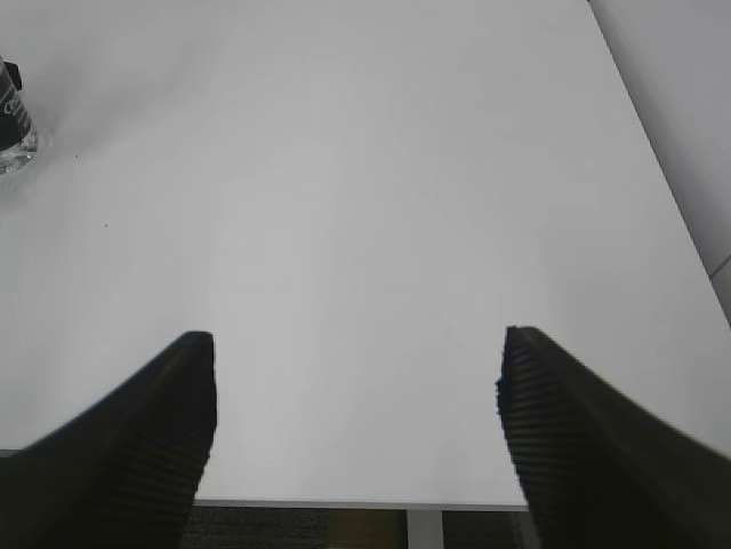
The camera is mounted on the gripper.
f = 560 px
Prompt: Tell me which of the surface at 203,271 and the surface at 647,165 sits nearer to the lens.
Response: The surface at 203,271

Prompt: What is the distance between the camera and the surface at 673,351 (mm)?
Response: 398 millimetres

Prompt: Estimate how far from the lens the surface at 388,359 is. In mm, please.
Response: 377 millimetres

Prompt: Depth estimate for the surface at 110,347, please. In mm, please.
Response: 362 millimetres

Prompt: Compute the norm of the vector from the surface at 203,271 to the surface at 9,249. In mm, please.
Response: 134 millimetres

Prompt: Now find how far the surface at 388,359 is from the surface at 496,335. In mm, please.
Response: 79 millimetres

Prompt: What's the z-distance of the surface at 496,335 from the camera (mm)?
Response: 395 millimetres

Prompt: For this image, determine the depth of the surface at 9,249. In mm, please.
Response: 396 millimetres

